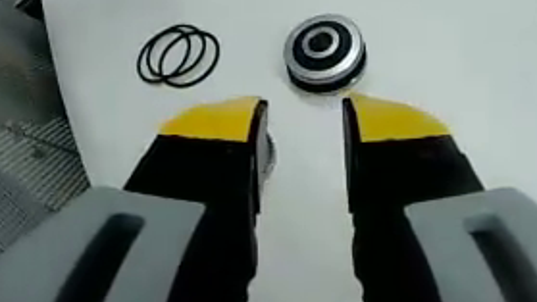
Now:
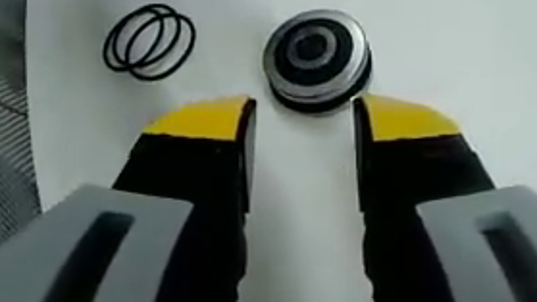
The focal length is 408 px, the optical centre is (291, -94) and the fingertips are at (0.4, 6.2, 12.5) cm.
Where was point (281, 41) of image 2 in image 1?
[297, 38]
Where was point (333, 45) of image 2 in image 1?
[337, 40]
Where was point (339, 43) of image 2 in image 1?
[341, 38]
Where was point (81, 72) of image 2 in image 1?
[118, 88]
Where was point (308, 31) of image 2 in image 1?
[318, 30]
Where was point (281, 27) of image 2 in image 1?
[297, 28]
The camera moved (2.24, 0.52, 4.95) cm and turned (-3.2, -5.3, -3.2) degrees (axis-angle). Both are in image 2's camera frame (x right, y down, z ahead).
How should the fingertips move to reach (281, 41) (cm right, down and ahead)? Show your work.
Match in image 1: (297, 38)
Lens distortion: small
With the camera's turn undone = (297, 38) rotated by (3.2, 5.3, 3.2) degrees = (328, 15)
Parallax in x = 328 - 281 = 47 px
Pixels from centre = 328 - 291 = 37 px
Depth = (focal length × move right - pixels from centre × move ahead) / parallax = (408 × 2.24 - 37 × 4.95) / 47 = (913.92 - 183.15) / 47 = 730.77 / 47 = 15.5 cm
Right of the camera ≈ -0.4 cm
Down from the camera ≈ 5.4 cm
From the fingertips = (right, down, depth) - fingertips = (-0.4, 5.4, 15.5) - (0.4, 6.2, 12.5) = (-0.8, -0.8, 3.0) cm
If I closed now, would that point be between the fingertips? no
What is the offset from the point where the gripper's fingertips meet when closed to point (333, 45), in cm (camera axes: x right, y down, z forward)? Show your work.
Match in image 1: (337, 40)
Lens distortion: small
With the camera's turn undone = (337, 40) rotated by (3.2, 5.3, 3.2) degrees = (368, 20)
Parallax in x = 368 - 333 = 35 px
Pixels from centre = 368 - 291 = 77 px
Depth = (focal length × move right - pixels from centre × move ahead) / parallax = (408 × 2.24 - 77 × 4.95) / 35 = (913.92 - 381.15) / 35 = 532.77 / 35 = 15.2 cm
Right of the camera ≈ 1.7 cm
Down from the camera ≈ 5.4 cm
From the fingertips = (right, down, depth) - fingertips = (1.7, 5.4, 15.2) - (0.4, 6.2, 12.5) = (1.3, -0.8, 2.7) cm
If I closed now, would that point be between the fingertips? no
